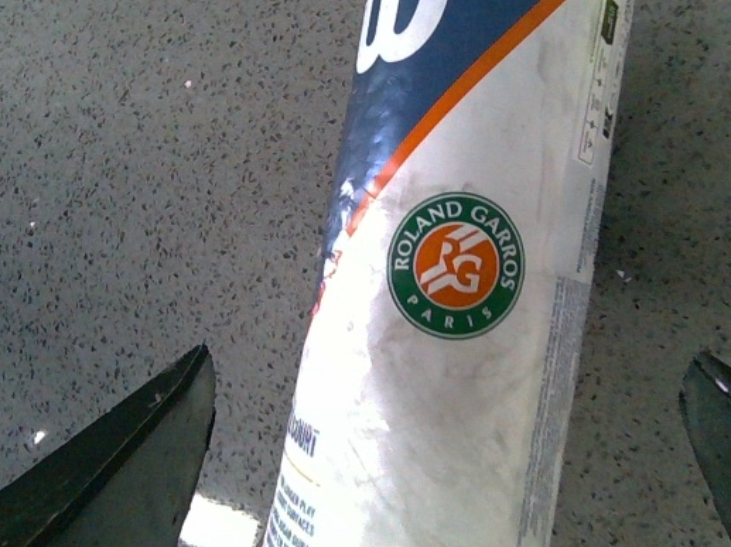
To be in line with the can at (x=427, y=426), the fingertips should slide 0.1 centimetres left.
